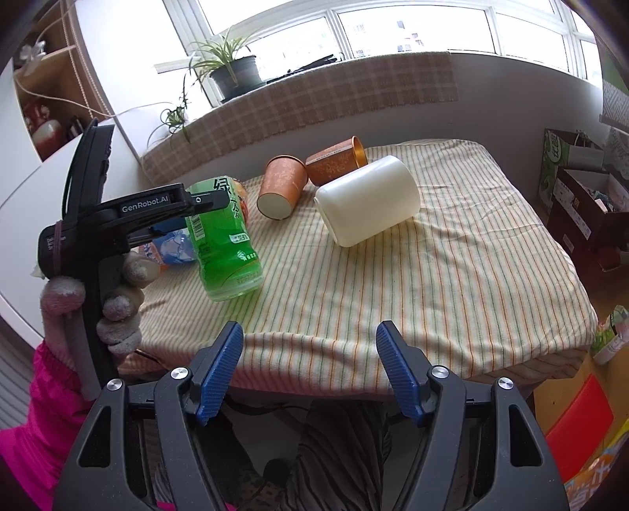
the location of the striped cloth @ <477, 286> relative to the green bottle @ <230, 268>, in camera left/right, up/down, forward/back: 22 centimeters to the right, 1 centimeter down and 5 centimeters back
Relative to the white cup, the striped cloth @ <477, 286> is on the right in the image.
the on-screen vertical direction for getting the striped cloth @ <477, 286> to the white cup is up
